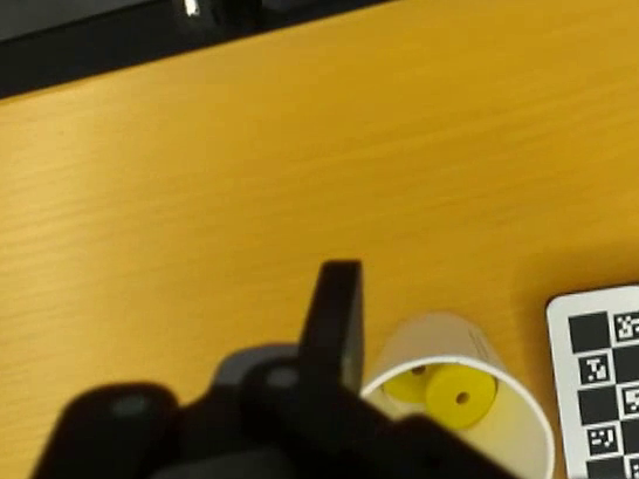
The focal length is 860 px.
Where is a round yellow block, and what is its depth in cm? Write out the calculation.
Position in the image: (459, 387)
Opposite edges: (425, 386), (490, 408)
Size in pixels = sqrt((490 - 425)**2 + (408 - 386)**2) = 69 px
True size ~ 3.4 cm
Distance from the camera = focal length * true size / size in pixels = 860 * 3.4 / 69 = 42.4 cm
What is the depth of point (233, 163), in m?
0.44
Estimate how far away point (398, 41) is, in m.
0.43
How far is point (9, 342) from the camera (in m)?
0.45
